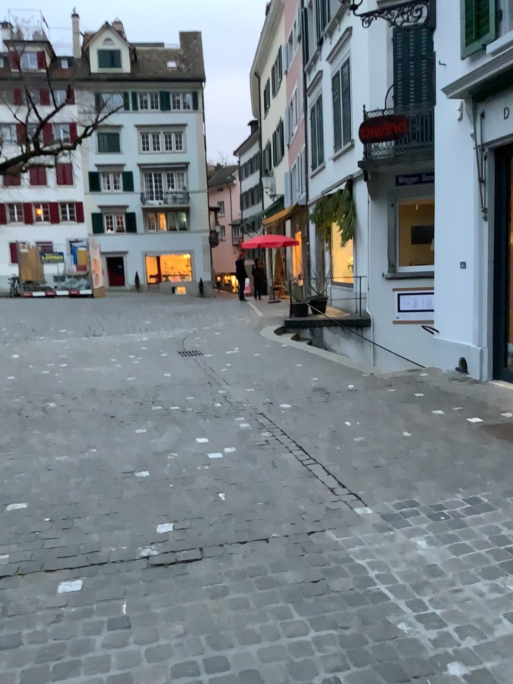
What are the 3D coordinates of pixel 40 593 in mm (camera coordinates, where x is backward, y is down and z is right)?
(-2326, 1061, -883)

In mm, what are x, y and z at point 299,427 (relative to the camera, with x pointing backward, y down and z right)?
(-4676, 767, 362)

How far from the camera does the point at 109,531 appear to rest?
288cm

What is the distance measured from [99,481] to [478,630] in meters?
2.37

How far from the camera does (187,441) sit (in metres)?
4.39

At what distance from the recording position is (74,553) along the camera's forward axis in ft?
8.73

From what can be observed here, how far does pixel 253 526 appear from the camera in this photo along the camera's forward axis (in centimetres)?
293

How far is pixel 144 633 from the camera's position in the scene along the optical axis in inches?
81.3

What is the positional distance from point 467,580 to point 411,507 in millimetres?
736

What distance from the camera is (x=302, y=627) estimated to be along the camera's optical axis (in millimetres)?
2084

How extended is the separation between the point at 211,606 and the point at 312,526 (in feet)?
2.78

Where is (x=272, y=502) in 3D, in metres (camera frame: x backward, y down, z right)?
(-3.24, 0.96, 0.10)

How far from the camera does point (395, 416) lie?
482 cm

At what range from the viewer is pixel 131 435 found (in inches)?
178

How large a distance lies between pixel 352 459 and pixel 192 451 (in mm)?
1157

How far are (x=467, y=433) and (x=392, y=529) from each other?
5.54 ft

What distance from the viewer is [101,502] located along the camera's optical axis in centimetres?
325
